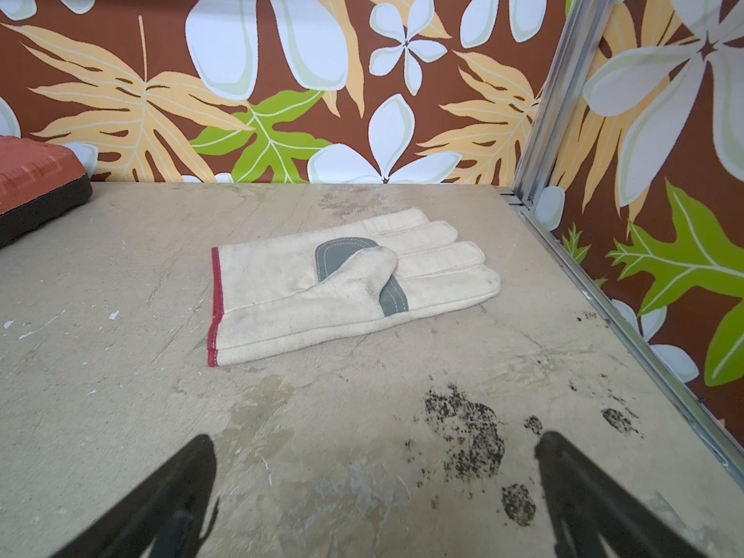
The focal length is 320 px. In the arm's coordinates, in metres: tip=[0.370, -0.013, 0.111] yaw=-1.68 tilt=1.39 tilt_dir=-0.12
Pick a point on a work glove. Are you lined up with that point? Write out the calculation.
Work glove: pixel (348, 285)
Where the gripper would land if it went straight down: below the picture
Error right in the picture: about -0.014 m
Error up in the picture: about 0.162 m
Picture right, in the arm's axes = (cos(yaw), sin(yaw)) = (cos(-1.68), sin(-1.68)) = (-0.109, -0.994)
Picture up, in the arm's axes = (-sin(yaw), cos(yaw)) = (0.994, -0.109)
Move = error right * picture right + error up * picture up = -0.014 * (-0.109, -0.994) + 0.162 * (0.994, -0.109) = (0.163, -0.004) m
New position = tip + move = (0.370, -0.013) + (0.163, -0.004) = (0.533, -0.017) m
Distance to move = sqrt(0.163^2 + (-0.004)^2) = 0.163 m
Lined up (within 0.02 m)? 0.163 >= 0.02, so no
